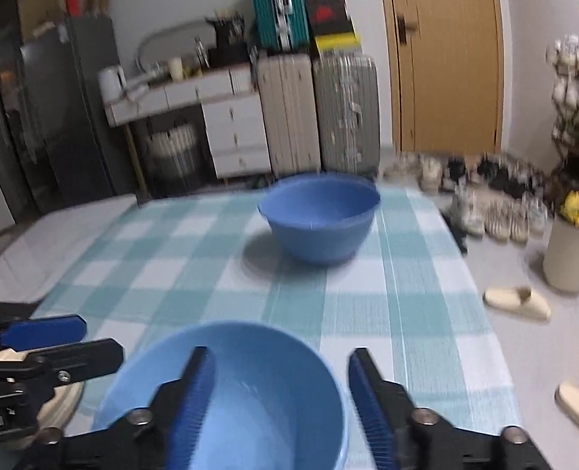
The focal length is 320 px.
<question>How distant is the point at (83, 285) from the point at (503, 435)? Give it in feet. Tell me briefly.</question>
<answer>Estimated: 1.9 ft.</answer>
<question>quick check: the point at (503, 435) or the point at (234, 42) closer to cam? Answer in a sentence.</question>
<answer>The point at (503, 435) is the nearer one.</answer>
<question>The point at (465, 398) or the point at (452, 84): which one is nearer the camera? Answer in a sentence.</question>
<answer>That's the point at (465, 398).</answer>
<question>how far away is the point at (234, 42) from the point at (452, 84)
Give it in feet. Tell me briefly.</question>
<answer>Looks like 5.0 ft.</answer>
